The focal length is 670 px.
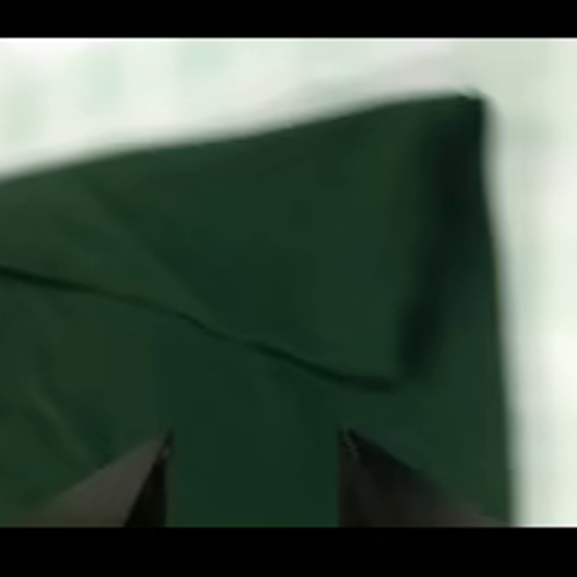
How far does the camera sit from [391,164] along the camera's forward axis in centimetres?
30.9

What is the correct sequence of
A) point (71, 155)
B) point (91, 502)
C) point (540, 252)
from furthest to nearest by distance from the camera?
point (71, 155) → point (540, 252) → point (91, 502)

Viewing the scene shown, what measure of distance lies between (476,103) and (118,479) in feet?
0.732

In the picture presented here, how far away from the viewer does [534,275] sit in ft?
0.949

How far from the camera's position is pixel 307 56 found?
33.4 centimetres

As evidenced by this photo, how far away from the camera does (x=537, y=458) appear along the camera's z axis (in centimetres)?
29.7

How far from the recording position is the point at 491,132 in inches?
11.51

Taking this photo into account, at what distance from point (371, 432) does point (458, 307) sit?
0.069 m

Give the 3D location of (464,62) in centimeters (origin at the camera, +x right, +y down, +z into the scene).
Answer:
(7.5, -9.6, 29.6)

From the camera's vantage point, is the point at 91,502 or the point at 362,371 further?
the point at 362,371

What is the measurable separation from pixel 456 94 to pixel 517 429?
0.149 meters

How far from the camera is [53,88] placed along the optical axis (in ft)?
1.422

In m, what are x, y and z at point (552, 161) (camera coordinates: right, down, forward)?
(0.106, -0.051, 0.281)

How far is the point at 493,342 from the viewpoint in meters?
0.299

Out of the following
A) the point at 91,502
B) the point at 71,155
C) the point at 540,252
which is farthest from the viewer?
the point at 71,155

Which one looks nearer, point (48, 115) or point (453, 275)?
point (453, 275)

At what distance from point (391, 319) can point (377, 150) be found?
0.078 m

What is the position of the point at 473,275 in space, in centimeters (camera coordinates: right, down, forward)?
(8.1, -0.6, 30.0)

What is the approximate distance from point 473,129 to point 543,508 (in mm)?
168

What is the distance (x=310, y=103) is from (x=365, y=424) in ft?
0.519

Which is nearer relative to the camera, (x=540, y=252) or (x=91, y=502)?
(x=91, y=502)

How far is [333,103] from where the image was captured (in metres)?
0.329

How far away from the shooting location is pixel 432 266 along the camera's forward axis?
30.4cm
